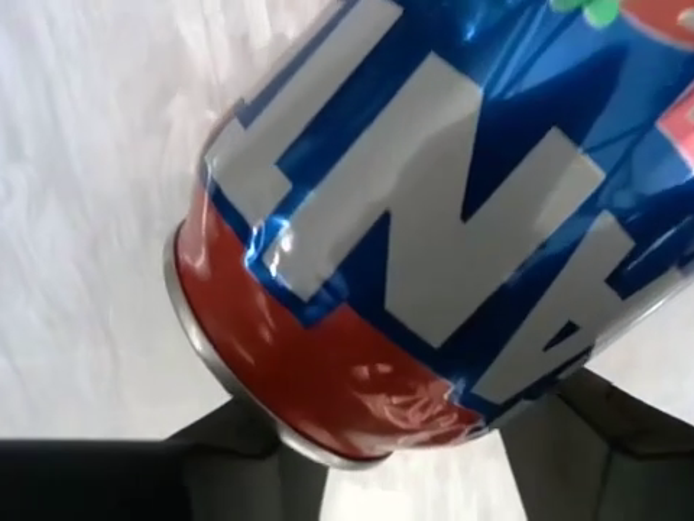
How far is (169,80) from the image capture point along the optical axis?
10.6cm

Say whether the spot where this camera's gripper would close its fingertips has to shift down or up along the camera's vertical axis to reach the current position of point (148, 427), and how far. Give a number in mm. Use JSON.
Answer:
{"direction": "down", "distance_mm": 27}

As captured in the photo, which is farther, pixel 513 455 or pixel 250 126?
pixel 513 455

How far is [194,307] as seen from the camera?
6.4 cm

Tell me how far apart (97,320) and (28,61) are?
62 millimetres

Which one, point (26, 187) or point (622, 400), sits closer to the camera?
point (622, 400)

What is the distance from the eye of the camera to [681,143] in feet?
0.168

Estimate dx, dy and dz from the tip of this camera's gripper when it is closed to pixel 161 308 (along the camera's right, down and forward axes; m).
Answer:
(-0.062, -0.008, 0.013)

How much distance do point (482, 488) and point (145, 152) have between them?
13.2 centimetres

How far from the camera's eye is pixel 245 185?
60mm

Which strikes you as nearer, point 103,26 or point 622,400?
point 622,400

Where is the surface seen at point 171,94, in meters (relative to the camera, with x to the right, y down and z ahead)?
(-0.039, -0.037, 0.107)

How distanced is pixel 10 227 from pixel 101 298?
0.087ft

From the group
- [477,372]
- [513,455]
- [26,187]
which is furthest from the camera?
[26,187]

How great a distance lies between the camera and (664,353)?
125mm

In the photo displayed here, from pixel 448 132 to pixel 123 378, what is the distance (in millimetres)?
114

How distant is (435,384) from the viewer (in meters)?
0.060

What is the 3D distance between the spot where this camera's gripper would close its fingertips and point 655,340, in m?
0.072

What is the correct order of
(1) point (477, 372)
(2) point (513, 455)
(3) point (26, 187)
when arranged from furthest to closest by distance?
(3) point (26, 187) > (2) point (513, 455) > (1) point (477, 372)

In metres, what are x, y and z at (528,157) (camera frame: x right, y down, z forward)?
(0.021, -0.012, 0.052)

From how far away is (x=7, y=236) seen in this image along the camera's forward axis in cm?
11.7

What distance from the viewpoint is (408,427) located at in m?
0.064

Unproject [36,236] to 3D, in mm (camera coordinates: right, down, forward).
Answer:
(-76, -6, 117)

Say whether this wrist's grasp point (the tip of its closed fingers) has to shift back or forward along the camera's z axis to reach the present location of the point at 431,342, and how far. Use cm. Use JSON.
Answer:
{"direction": "back", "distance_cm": 5.1}

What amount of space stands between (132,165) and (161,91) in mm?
19

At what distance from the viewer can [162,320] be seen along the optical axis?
12.3 centimetres

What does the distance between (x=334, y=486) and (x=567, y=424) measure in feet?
0.306
